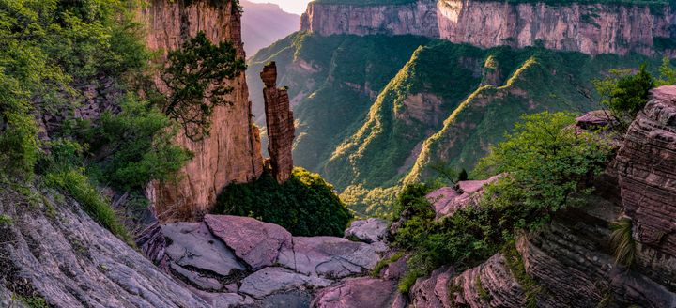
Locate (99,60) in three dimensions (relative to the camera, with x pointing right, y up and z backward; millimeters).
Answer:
(-7036, 2751, -13836)

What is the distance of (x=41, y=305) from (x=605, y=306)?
1060cm

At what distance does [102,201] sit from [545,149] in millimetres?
10484

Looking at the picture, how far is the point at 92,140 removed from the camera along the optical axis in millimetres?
12188

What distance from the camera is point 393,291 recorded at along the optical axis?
16.4 meters

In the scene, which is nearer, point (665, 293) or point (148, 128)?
point (665, 293)

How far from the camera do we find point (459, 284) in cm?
1353

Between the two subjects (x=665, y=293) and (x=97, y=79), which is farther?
(x=97, y=79)

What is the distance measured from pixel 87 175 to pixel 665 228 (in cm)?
1272

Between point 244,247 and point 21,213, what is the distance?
40.2 ft

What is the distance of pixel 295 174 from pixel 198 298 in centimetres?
3192

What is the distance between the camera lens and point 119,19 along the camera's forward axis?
16953mm

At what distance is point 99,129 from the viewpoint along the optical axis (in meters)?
12.2

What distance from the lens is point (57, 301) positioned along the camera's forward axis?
5.64 m

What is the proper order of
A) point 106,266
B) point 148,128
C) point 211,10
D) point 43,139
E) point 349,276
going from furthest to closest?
point 211,10 > point 349,276 > point 148,128 > point 43,139 > point 106,266

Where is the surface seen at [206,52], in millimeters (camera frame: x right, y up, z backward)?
(-5694, 4397, -20281)

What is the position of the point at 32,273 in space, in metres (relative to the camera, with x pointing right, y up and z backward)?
(-3.77, -1.48, -5.80)

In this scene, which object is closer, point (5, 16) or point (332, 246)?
point (5, 16)

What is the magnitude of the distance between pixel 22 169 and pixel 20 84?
1.64 m

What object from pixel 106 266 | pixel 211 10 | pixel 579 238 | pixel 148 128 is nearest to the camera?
pixel 106 266

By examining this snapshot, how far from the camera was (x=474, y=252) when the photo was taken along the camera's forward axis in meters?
14.4

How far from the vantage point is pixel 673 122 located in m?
9.48

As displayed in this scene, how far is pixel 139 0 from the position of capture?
1736cm
